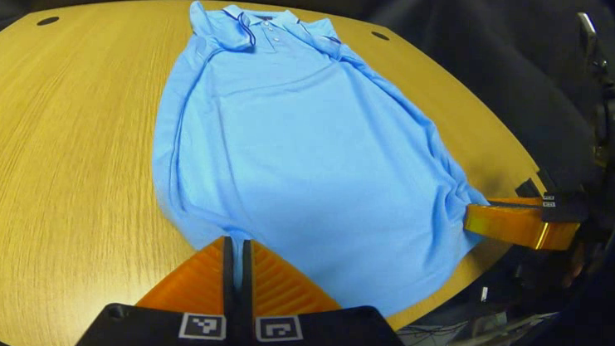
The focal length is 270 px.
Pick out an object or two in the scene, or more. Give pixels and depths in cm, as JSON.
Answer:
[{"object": "wooden table", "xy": [28, 150], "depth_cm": 12.6}, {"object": "polo shirt", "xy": [292, 150], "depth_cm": 22.7}]

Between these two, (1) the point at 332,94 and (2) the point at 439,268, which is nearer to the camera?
(2) the point at 439,268

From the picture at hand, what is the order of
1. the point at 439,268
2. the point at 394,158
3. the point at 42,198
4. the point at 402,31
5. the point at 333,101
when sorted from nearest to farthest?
the point at 42,198
the point at 439,268
the point at 394,158
the point at 333,101
the point at 402,31

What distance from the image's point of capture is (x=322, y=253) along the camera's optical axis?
17.6 centimetres

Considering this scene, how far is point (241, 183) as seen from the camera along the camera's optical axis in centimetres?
18.9

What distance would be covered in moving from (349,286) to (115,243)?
0.503ft

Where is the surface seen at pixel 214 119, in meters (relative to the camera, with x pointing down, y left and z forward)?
(-0.053, 0.082, 0.221)

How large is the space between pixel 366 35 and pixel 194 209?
619mm

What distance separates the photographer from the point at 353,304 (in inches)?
6.19

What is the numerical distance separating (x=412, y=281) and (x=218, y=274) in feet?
0.482

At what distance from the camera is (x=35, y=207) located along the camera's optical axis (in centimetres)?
10.9

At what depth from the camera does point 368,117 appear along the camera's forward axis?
11.63 inches

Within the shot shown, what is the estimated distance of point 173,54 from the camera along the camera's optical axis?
10.97 inches

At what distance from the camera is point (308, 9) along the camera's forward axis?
607 mm

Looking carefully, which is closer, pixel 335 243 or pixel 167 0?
pixel 335 243

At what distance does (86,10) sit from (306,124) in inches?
23.11

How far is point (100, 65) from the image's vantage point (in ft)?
0.721

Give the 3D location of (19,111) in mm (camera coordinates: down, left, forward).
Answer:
(-57, 280, 137)
